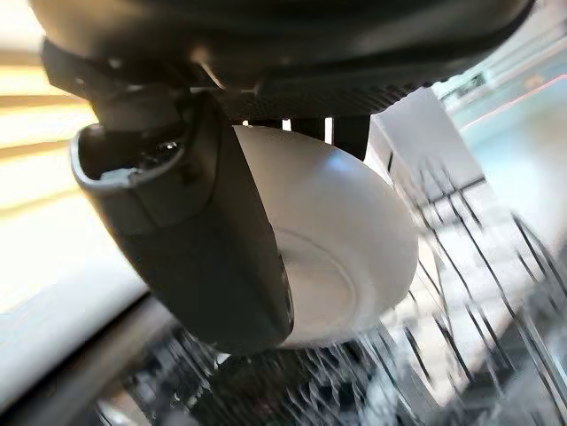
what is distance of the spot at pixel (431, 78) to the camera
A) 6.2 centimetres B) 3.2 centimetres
A
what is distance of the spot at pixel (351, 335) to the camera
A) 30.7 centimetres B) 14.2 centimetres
B
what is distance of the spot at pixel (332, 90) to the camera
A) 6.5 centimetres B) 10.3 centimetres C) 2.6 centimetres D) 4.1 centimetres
A
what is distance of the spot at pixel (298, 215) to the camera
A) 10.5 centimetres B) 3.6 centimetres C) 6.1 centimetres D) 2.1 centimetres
A
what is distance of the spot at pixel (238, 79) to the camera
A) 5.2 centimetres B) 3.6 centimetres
A
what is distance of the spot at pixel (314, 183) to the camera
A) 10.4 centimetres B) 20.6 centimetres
A
